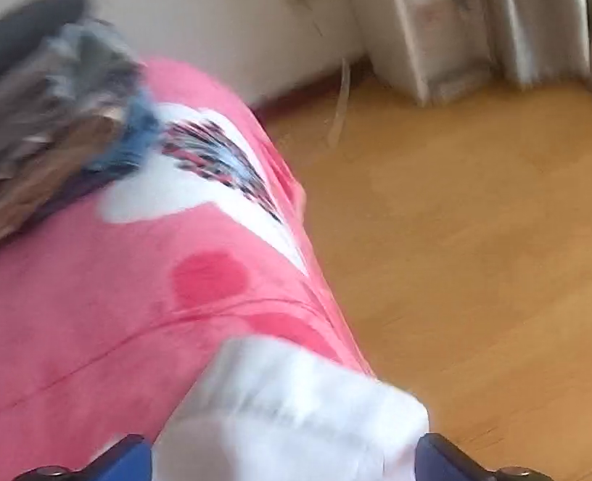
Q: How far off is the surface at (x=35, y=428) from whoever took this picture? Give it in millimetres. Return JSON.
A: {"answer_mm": 254}
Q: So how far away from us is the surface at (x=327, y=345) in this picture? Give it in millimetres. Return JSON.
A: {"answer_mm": 270}
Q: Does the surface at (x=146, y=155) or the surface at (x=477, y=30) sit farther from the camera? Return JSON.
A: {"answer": "surface at (x=477, y=30)"}
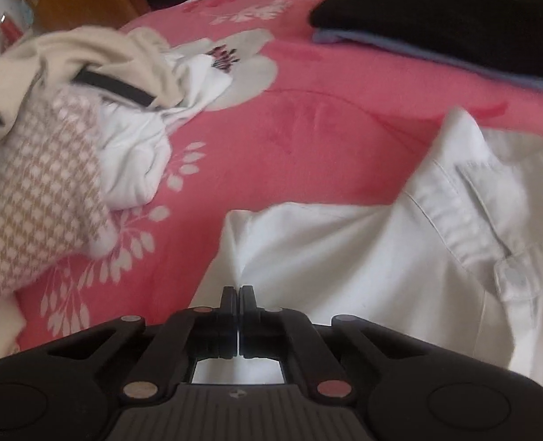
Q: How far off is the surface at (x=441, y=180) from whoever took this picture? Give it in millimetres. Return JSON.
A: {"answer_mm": 164}
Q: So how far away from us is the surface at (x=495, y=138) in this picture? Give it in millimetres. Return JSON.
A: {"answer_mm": 182}
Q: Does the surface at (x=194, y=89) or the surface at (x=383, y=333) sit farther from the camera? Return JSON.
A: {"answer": "surface at (x=194, y=89)"}
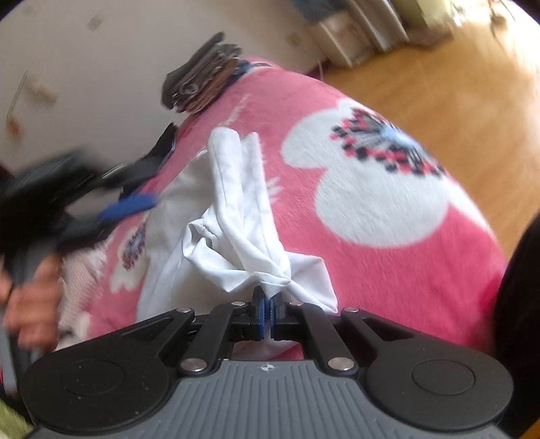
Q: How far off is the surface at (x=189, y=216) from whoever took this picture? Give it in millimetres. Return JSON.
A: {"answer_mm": 275}
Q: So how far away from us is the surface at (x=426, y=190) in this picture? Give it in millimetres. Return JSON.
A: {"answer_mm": 155}
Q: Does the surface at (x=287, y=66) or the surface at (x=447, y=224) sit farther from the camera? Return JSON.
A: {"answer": "surface at (x=287, y=66)"}
